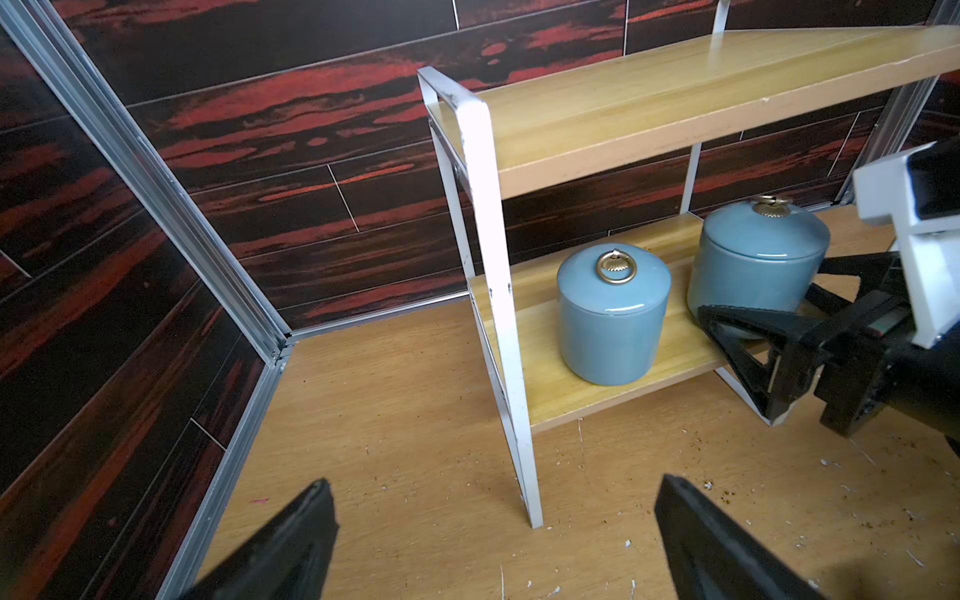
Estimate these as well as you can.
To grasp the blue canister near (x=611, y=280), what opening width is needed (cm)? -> Close to 6.6 cm.
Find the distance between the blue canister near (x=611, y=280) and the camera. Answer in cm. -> The camera is 21.2 cm from the blue canister near (x=611, y=280).
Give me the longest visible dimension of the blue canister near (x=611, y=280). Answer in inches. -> Estimated 3.8 in.
